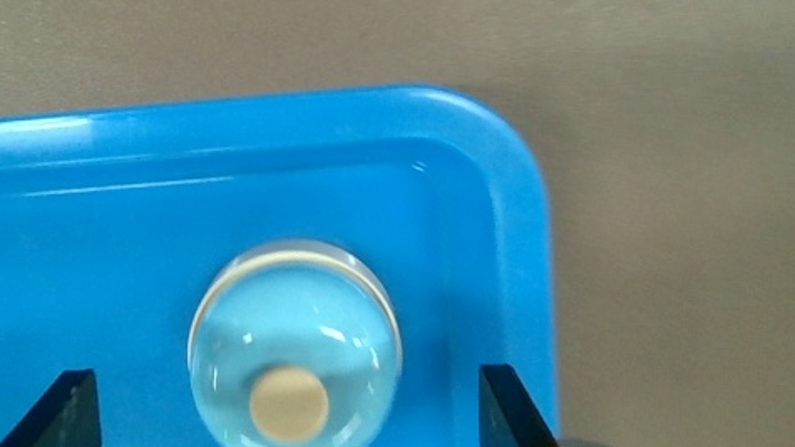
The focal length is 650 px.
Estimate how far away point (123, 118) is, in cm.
16.7
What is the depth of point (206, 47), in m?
0.197
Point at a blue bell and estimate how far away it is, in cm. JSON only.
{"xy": [295, 360], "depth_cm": 16.3}
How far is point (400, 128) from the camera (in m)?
0.168
